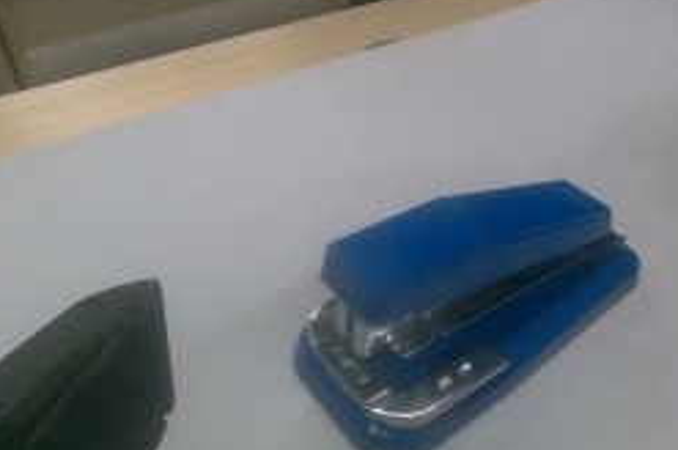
End to end, the blue stapler at pixel (476, 278) spans about twelve centimetres.
